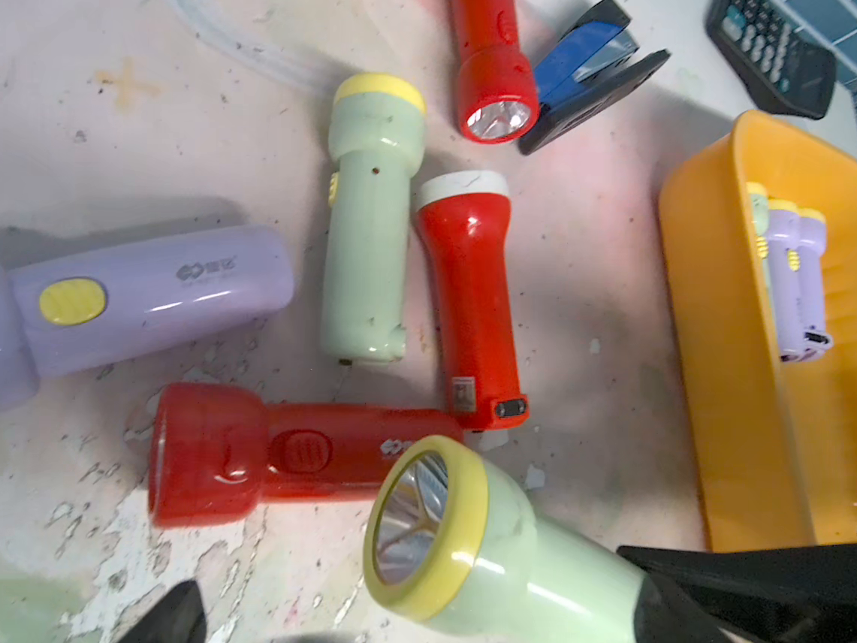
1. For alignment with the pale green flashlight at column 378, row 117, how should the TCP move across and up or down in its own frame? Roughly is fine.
0.02 m to the left and 0.05 m up
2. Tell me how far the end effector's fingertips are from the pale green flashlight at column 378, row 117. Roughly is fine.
0.18 m
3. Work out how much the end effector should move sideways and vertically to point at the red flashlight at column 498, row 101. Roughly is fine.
0.04 m to the right and 0.05 m up
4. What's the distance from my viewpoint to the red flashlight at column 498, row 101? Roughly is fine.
0.28 m
